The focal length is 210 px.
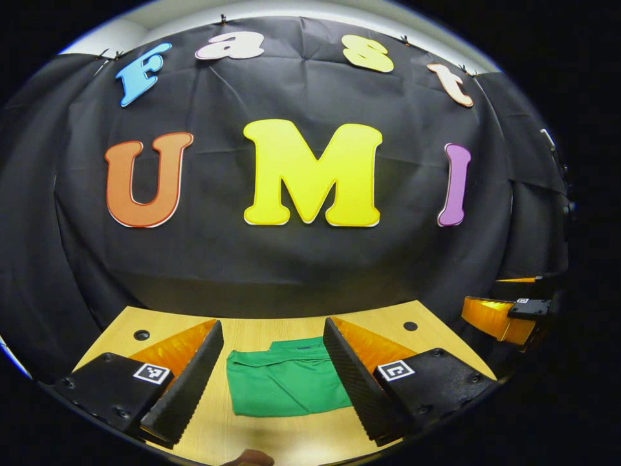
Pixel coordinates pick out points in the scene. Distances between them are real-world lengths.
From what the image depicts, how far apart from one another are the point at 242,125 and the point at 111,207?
1.510 ft

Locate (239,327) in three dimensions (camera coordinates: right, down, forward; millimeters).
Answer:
(-191, 304, 503)

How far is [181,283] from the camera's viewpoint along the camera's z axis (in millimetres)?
466

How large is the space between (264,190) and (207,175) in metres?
0.15

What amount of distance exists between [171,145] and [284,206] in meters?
0.36

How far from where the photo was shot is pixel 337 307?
58.7cm

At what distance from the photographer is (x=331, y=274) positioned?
540 millimetres

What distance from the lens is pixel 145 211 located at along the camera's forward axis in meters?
0.41

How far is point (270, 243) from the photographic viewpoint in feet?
1.62

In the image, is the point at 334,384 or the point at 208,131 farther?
the point at 208,131

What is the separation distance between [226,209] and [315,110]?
36.5cm

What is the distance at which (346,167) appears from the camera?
0.48m

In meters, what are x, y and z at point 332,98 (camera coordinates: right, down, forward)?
(0.076, -0.406, 0.442)

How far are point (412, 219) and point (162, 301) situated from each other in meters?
0.78

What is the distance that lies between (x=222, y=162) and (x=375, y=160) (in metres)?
0.39

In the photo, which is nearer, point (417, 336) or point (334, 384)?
point (334, 384)

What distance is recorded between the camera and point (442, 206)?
53.3 cm

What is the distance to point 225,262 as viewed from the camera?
0.48 m

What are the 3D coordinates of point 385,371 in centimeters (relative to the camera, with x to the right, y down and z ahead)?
(3.6, 6.6, 6.6)

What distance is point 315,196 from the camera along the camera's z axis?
48.4 centimetres
